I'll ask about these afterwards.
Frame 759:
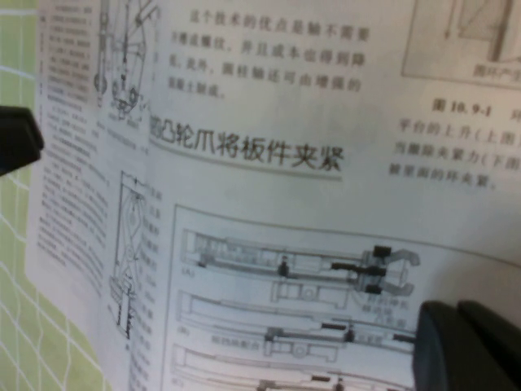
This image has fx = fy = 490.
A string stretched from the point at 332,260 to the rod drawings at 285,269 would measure 0.013 m.
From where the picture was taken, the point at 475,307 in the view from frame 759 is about 0.110 m away.
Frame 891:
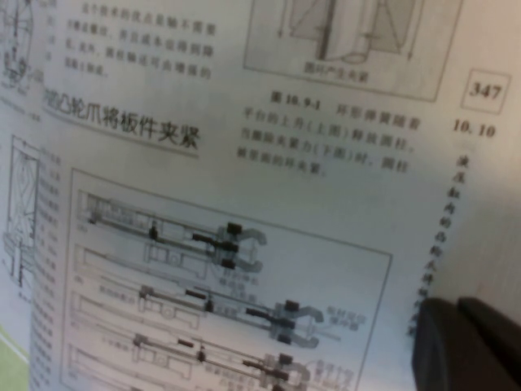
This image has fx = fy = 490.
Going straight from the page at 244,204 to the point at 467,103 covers 0.057 m.
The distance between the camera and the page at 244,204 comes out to 0.126 m.
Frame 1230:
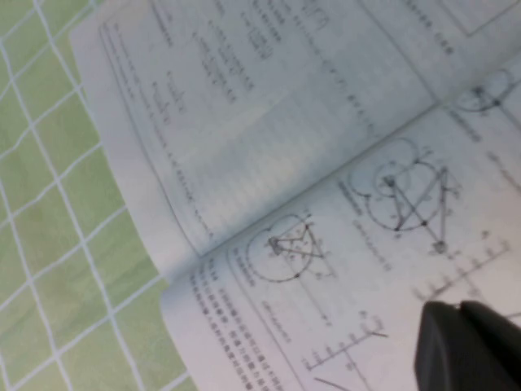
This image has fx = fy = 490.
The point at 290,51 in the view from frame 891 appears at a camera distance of 0.116 m.
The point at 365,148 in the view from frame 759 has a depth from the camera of 0.119 m.
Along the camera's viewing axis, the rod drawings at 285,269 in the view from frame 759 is 0.131 m out.
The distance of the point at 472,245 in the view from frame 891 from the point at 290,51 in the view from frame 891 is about 0.062 m.
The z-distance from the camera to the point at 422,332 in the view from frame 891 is 0.113 m.
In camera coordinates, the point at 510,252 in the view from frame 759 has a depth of 0.115 m.
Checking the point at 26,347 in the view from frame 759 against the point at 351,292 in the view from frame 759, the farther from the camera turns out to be the point at 26,347 in the view from frame 759.
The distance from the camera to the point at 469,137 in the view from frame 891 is 0.110 m.
